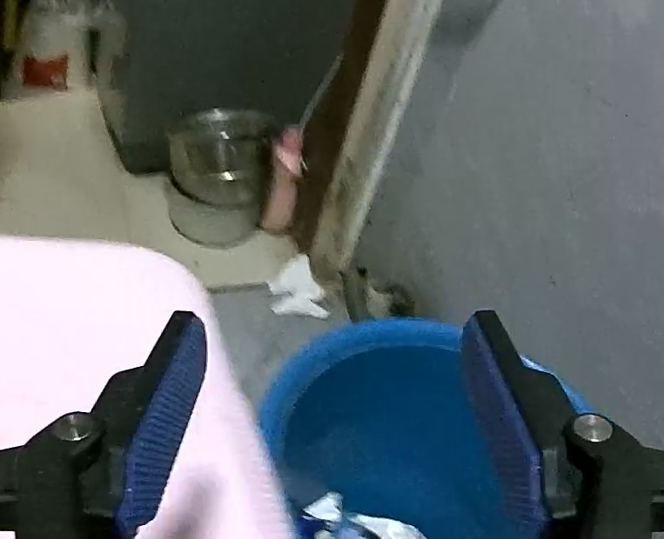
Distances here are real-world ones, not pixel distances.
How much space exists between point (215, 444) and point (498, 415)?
15.3 cm

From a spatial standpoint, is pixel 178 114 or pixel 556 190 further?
pixel 178 114

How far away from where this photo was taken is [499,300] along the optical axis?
0.821 metres

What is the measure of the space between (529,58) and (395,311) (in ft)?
1.709

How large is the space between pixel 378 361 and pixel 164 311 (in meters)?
0.198

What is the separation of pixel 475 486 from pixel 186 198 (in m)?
0.757

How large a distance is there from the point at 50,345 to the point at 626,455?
0.235 m

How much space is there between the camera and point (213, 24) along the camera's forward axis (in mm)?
975

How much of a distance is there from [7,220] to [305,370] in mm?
872

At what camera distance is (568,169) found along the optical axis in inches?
26.54

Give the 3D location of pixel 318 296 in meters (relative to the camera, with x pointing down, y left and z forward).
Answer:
(0.051, 0.025, 1.021)

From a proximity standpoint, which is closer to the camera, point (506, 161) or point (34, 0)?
point (506, 161)

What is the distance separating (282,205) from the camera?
1090 millimetres

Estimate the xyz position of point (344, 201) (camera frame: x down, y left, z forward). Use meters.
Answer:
(-0.125, -0.022, 0.973)

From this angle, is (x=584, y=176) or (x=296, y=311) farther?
(x=296, y=311)

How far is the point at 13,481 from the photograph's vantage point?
0.070m

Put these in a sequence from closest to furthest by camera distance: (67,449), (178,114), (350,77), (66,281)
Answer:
(67,449) < (66,281) < (350,77) < (178,114)

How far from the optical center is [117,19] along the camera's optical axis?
1.075 m

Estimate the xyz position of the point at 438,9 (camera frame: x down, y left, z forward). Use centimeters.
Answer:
(-40.0, -16.9, 74.9)

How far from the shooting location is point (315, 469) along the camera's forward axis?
1.575ft

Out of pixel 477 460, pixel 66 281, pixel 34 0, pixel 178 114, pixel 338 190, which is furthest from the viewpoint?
pixel 34 0

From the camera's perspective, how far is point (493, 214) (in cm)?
81.4

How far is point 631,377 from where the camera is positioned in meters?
0.611
